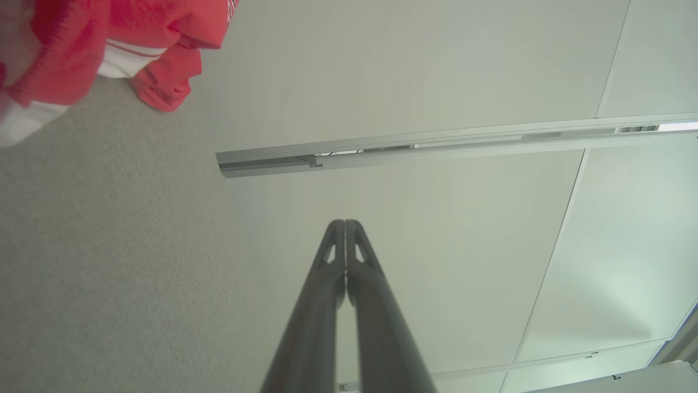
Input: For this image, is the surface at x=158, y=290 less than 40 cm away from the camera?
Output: yes
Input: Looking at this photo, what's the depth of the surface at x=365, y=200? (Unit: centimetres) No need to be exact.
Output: 72 cm
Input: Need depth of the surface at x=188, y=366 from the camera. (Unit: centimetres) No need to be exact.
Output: 24 cm
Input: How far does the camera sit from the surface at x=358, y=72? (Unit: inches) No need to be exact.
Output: 23 in
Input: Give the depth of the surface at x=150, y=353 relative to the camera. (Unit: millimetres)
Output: 195 mm
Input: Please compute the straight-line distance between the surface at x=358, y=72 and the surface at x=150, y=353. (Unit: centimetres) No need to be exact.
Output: 56 cm
